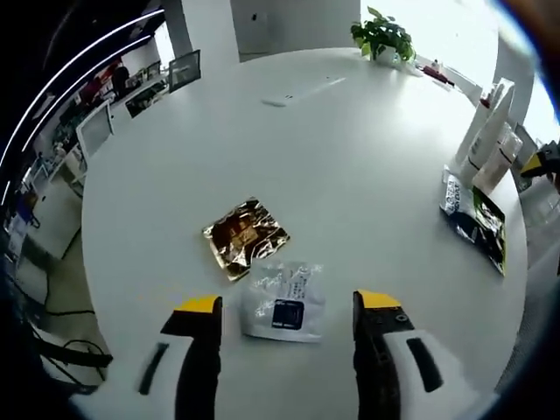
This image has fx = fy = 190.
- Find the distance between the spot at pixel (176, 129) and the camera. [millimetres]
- roughly 312 mm
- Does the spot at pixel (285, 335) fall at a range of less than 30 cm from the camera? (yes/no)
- yes
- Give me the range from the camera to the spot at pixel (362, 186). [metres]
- roughly 0.183 m
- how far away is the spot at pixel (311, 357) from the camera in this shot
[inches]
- roughly 4.0 in
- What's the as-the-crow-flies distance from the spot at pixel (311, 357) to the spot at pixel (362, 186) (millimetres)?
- roughly 168 mm
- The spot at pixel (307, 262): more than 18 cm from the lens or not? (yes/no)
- no
